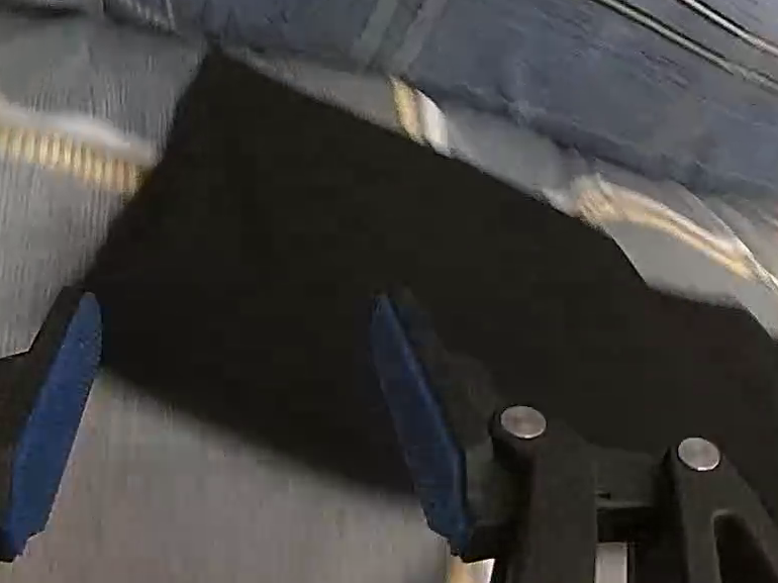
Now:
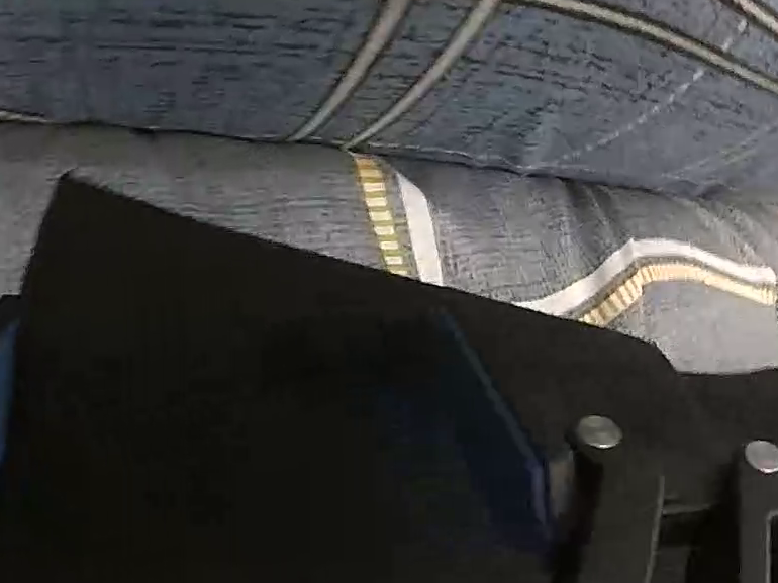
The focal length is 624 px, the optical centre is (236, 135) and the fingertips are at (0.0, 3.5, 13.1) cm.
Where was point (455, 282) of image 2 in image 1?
[455, 158]
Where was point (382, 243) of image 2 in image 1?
[405, 126]
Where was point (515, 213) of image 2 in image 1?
[509, 139]
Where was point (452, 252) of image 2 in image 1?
[456, 146]
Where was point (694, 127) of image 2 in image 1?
[638, 80]
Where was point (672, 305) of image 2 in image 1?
[641, 241]
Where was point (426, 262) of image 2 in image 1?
[436, 143]
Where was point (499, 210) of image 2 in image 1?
[496, 133]
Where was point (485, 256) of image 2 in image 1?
[481, 154]
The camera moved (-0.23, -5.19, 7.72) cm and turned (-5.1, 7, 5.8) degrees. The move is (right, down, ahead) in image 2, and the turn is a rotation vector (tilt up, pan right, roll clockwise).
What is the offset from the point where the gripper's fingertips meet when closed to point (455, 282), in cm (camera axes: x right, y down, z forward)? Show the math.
In image 1: (455, 158)
Lens distortion: noticeable, but triangulation still works here
Corrected for the turn = (455, 158) rotated by (5.1, -7, -5.8) degrees = (371, 85)
Disparity in y = 85 - 282 = -197 px
Pixels from centre = 85 - 135 = -50 px
Depth = (focal length * move down - pixels from centre * move ahead) / disparity = (624 * (-5.19) - (-50) * 7.72) / (-197) = (-3238.56 - (-386)) / (-197) = -2852.56 / (-197) = 14.5 cm
Right of the camera: about 5.4 cm
Down from the camera: about 3.6 cm
From the fingertips = (right, down, depth) - fingertips = (5.4, 3.6, 14.5) - (0.0, 3.5, 13.1) = (5.4, 0.1, 1.4) cm
Between the fingers? no
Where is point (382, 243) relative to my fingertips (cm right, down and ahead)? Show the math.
In image 1: (405, 126)
Lens distortion: small
Corrected for the turn = (405, 126) rotated by (5.1, -7, -5.8) degrees = (322, 58)
Disparity in y = 58 - 243 = -185 px
Pixels from centre = 58 - 135 = -77 px
Depth = (focal length * move down - pixels from centre * move ahead) / disparity = (624 * (-5.19) - (-77) * 7.72) / (-185) = (-3238.56 - (-594.44)) / (-185) = -2644.12 / (-185) = 14.3 cm
Right of the camera = (x - centre x) * depth / focal length = (382 - 236) * 14.3 / 624 = 3.3 cm
Down from the camera = (y - centre y) * depth / focal length = (243 - 135) * 14.3 / 624 = 2.5 cm
From the fingertips = (right, down, depth) - fingertips = (3.3, 2.5, 14.3) - (0.0, 3.5, 13.1) = (3.3, -1.0, 1.2) cm
Between the fingers? maybe
